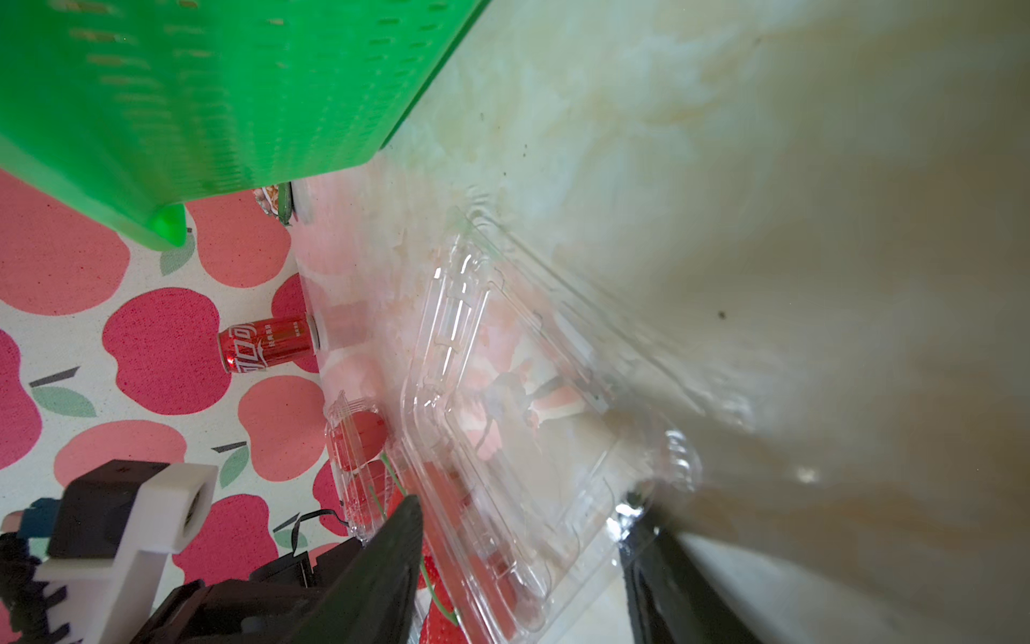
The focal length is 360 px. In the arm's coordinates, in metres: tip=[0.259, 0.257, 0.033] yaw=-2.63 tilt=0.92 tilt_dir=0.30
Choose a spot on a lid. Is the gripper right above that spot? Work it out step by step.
Lid: at (527, 446)
Going straight down, the gripper lands at: (580, 480)
Gap right in the picture ≈ -0.024 m
Gap up in the picture ≈ -0.002 m
Picture right, in the arm's axes = (cos(yaw), sin(yaw)) = (cos(-2.63), sin(-2.63)) = (-0.872, -0.490)
Picture up, in the arm's axes = (-sin(yaw), cos(yaw)) = (0.490, -0.872)
Move = gap right × picture right + gap up × picture up = -0.024 × (-0.872, -0.490) + (-0.002) × (0.490, -0.872) = (0.020, 0.014) m
Target = tip + move = (0.259, 0.257) + (0.020, 0.014) = (0.279, 0.271) m
Length of the move = √(0.020² + 0.014²) = 0.024 m
Lined up (within 0.02 m)? 0.024 ≥ 0.02, so no
